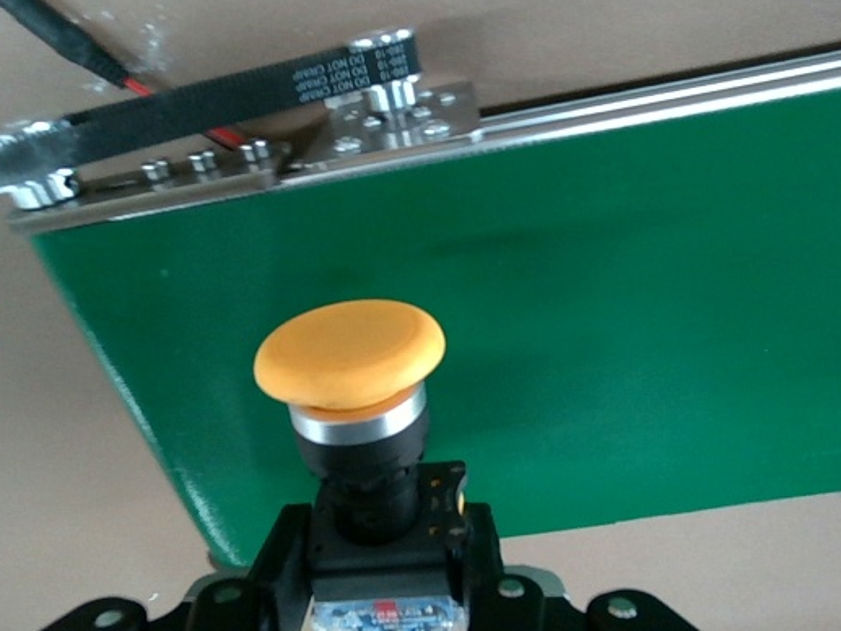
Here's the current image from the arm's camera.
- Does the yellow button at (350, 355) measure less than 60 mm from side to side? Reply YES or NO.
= YES
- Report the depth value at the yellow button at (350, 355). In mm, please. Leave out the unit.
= 123
